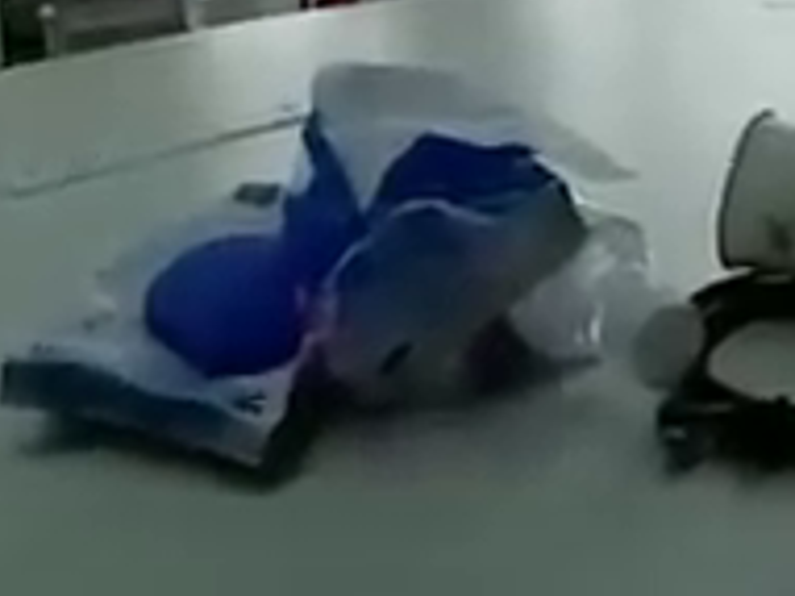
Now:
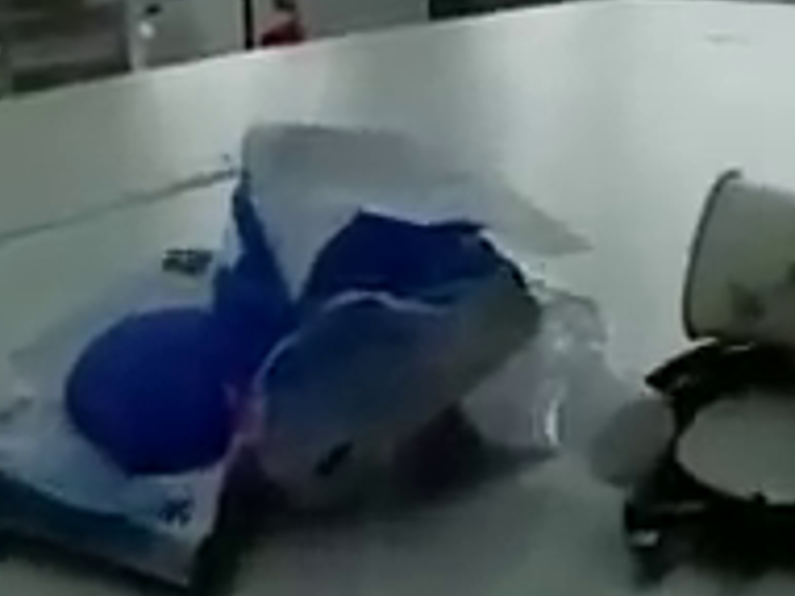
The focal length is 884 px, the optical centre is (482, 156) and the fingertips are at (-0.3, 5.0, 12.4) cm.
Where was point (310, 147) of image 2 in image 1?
[375, 83]
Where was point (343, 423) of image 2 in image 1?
[405, 323]
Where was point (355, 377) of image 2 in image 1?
[418, 281]
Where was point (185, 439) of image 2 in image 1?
[258, 347]
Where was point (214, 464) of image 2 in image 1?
[286, 363]
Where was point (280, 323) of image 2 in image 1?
[351, 230]
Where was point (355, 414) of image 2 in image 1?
[417, 316]
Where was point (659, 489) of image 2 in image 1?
[691, 392]
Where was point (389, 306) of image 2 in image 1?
[448, 214]
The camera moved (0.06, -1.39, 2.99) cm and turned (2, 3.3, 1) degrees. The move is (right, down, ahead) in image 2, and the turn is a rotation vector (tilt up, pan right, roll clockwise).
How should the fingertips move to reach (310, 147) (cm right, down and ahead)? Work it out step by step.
Same point in image 1: (375, 83)
Lens distortion: small
Corrected for the turn = (375, 83) rotated by (-2, -3.3, -1) degrees = (322, 116)
Disparity in y = 116 - 147 = -31 px
Pixels from centre = 116 - 156 = -40 px
Depth = (focal length · move down - pixels from centre · move ahead) / disparity = (884 · (-1.39) - (-40) · 2.99) / (-31) = (-1228.76 - (-119.6)) / (-31) = -1109.16 / (-31) = 35.8 cm
Right of the camera = (x - centre x) · depth / focal length = (310 - 482) · 35.8 / 884 = -7.0 cm
Down from the camera = (y - centre y) · depth / focal length = (147 - 156) · 35.8 / 884 = -0.4 cm
From the fingertips = (right, down, depth) - fingertips = (-7.0, -0.4, 35.8) - (-0.3, 5.0, 12.4) = (-6.7, -5.4, 23.4) cm
Would closing now pinch that exact spot? no
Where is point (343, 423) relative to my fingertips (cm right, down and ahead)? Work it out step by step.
Same point in image 1: (405, 323)
Lens distortion: too large to triangulate
Estimated depth ≈ 25.2 cm
Right of the camera ≈ -4.1 cm
Down from the camera ≈ 7.9 cm
From the fingertips = (right, down, depth) - fingertips = (-4.1, 7.9, 25.2) - (-0.3, 5.0, 12.4) = (-3.8, 2.9, 12.8) cm
Would closing now pinch that exact spot? no
